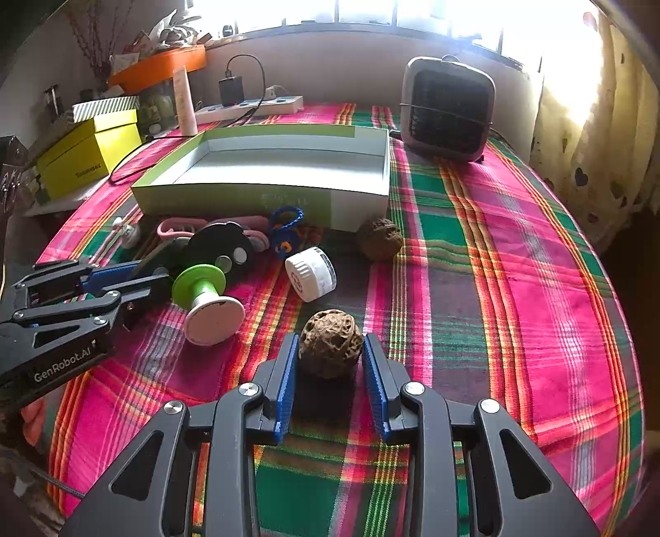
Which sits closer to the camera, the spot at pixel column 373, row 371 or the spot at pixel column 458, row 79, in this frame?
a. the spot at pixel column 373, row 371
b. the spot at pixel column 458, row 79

a.

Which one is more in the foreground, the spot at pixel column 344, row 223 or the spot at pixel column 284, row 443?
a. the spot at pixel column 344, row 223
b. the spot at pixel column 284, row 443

b.

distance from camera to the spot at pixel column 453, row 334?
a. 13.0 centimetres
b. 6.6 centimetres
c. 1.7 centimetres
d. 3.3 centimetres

a.

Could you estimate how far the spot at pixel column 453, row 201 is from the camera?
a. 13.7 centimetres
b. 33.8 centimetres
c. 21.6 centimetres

c.

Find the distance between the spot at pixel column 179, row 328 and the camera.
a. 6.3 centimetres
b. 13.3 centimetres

b.

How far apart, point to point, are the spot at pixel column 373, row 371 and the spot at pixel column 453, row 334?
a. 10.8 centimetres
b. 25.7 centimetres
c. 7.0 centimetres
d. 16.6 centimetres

c.

